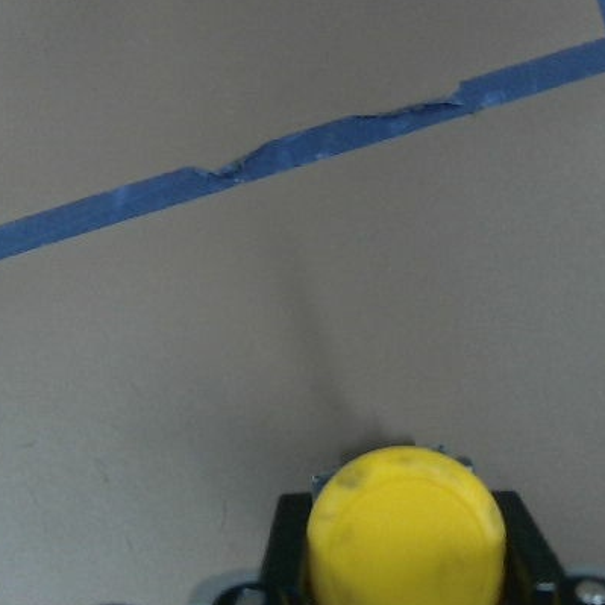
vertical fingertip jog to the yellow cap at <405, 525> in wrist frame: 0.5 in up
